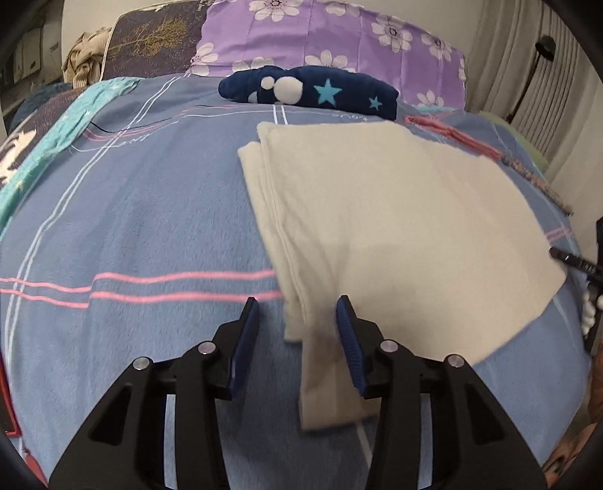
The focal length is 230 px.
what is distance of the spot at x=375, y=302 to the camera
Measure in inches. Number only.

5

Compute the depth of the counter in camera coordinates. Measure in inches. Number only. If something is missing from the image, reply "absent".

absent

